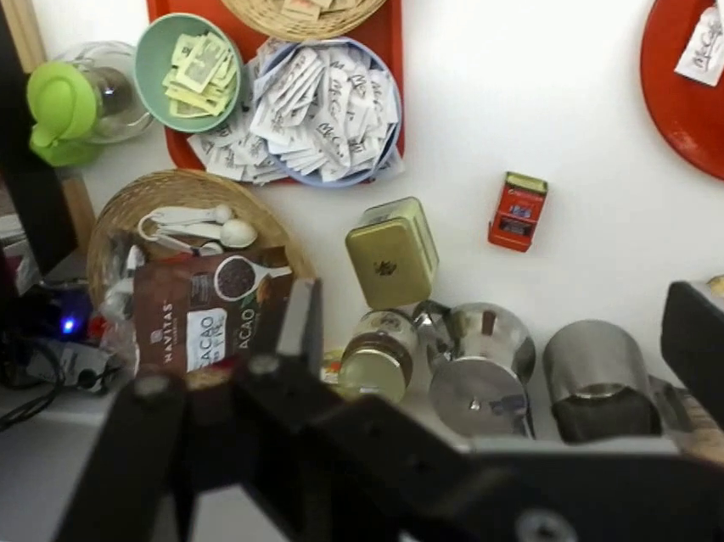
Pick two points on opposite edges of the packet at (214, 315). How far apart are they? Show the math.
True size ~ 11.6 cm
Endpoints: (208, 256), (219, 361)
Size in the image = sqrt((219 - 208)**2 + (361 - 256)**2) = 106 px
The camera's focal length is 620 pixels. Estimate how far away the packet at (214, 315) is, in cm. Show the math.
Depth = focal length * true size / size in the image = 620 * 11.6 / 106 = 67.8 cm
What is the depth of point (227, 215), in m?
0.708
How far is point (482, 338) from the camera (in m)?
0.627
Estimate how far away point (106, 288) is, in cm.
72.0
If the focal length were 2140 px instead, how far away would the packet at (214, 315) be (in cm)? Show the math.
Depth = focal length * true size / size in the image = 2140 * 11.6 / 106 = 234.2 cm
